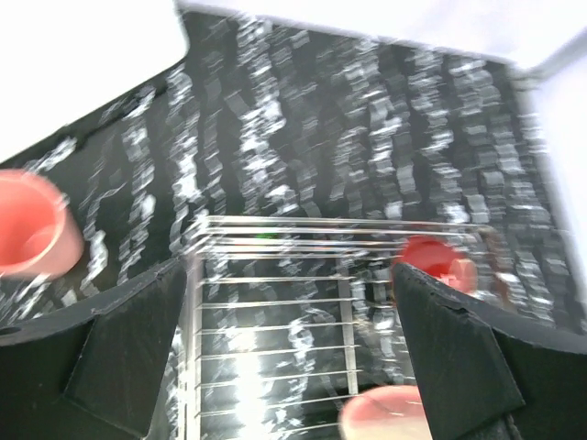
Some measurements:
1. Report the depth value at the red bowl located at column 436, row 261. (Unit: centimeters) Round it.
It's 44 centimeters away.
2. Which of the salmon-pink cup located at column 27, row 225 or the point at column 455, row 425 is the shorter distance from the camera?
The point at column 455, row 425 is closer to the camera.
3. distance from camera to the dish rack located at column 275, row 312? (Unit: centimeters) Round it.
Maybe 47 centimeters.
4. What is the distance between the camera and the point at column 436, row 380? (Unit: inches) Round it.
Somewhere near 4 inches.
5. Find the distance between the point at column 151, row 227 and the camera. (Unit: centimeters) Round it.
Estimated at 46 centimeters.
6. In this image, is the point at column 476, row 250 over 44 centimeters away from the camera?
yes
